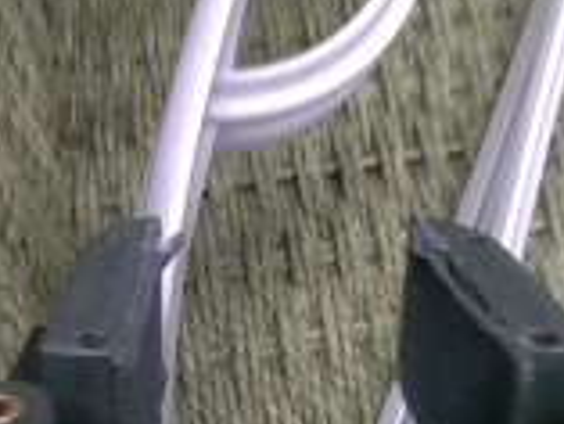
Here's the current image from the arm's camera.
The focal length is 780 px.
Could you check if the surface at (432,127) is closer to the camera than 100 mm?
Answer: no
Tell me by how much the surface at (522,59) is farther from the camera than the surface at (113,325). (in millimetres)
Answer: 161 mm
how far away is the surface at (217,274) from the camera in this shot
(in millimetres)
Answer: 212 mm
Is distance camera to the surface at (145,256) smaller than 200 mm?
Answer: yes
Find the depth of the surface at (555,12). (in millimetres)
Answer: 242 mm
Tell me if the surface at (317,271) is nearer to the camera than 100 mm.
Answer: no
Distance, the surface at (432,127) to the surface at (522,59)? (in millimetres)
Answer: 36 mm
